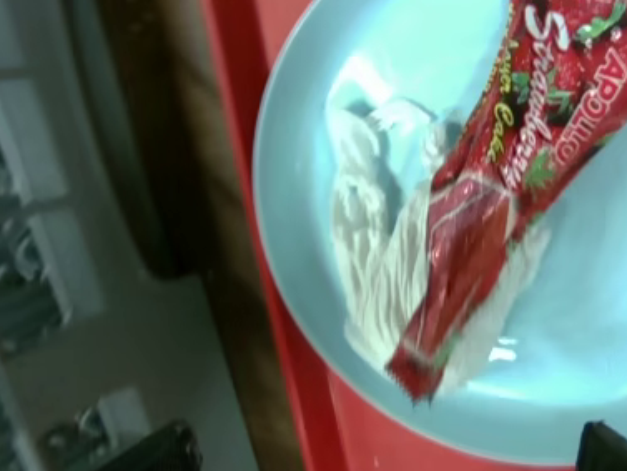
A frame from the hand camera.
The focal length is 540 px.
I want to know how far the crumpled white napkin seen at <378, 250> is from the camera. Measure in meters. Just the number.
0.20
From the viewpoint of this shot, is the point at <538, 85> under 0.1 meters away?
No
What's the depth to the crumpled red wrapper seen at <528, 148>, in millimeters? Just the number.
154
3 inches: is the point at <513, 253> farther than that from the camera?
Yes
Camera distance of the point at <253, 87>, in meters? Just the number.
0.22
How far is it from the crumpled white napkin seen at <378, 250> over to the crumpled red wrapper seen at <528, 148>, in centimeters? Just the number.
7
